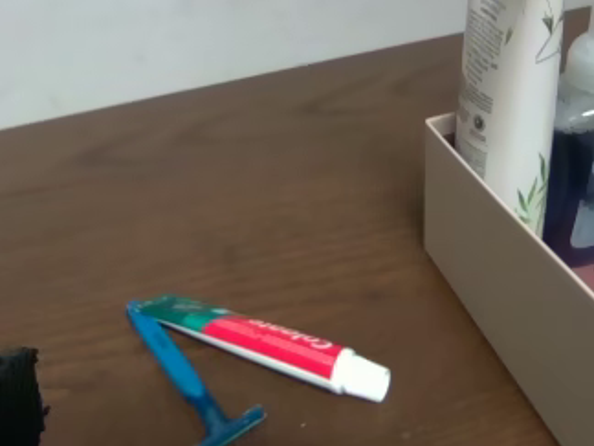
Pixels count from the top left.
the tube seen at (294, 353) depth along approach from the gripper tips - 15.0 centimeters
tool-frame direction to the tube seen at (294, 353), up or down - down
